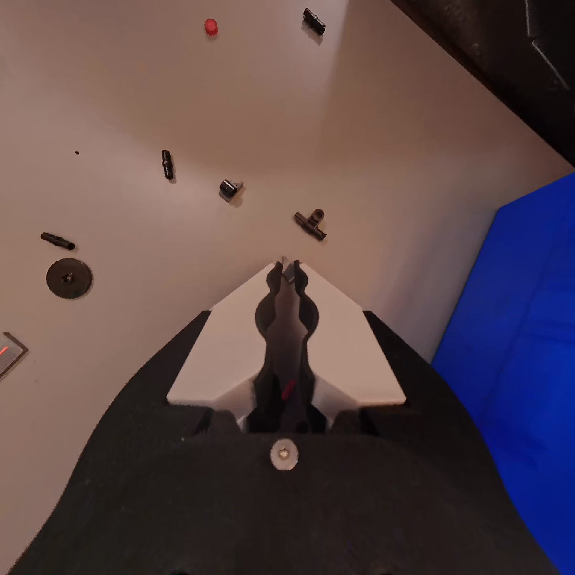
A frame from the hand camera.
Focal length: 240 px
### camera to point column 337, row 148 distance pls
0.160 m.

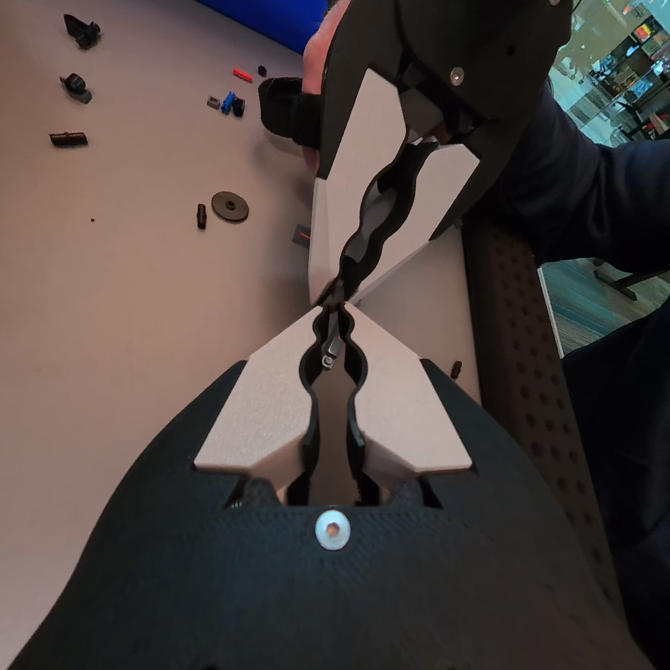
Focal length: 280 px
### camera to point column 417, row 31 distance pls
0.100 m.

